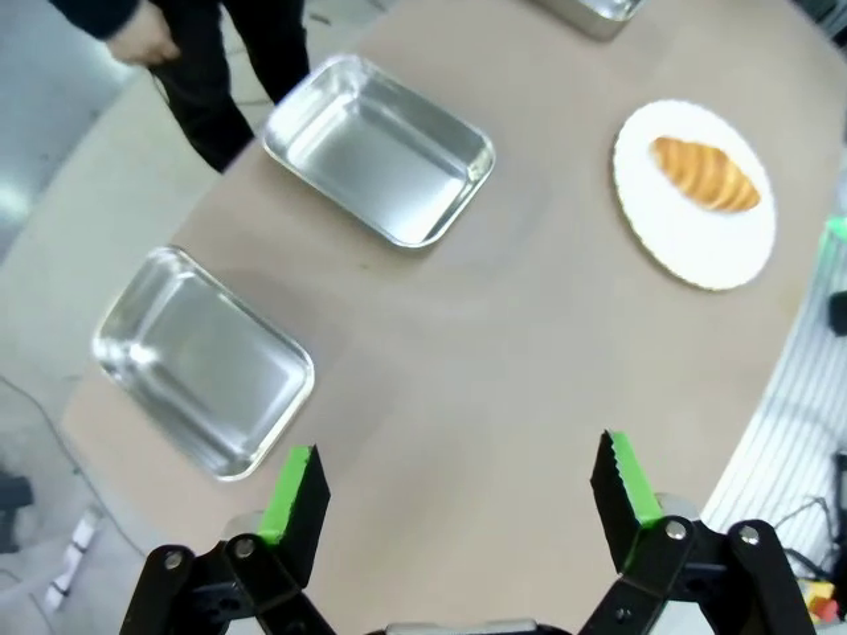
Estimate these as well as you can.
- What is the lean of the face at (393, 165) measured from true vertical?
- 89 deg
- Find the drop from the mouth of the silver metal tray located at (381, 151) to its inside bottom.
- 5.2 cm
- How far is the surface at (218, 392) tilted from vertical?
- 89 deg
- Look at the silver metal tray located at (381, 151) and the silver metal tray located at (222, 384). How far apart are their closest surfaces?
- 11.6 cm
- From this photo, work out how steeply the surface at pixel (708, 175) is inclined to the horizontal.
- 30 deg
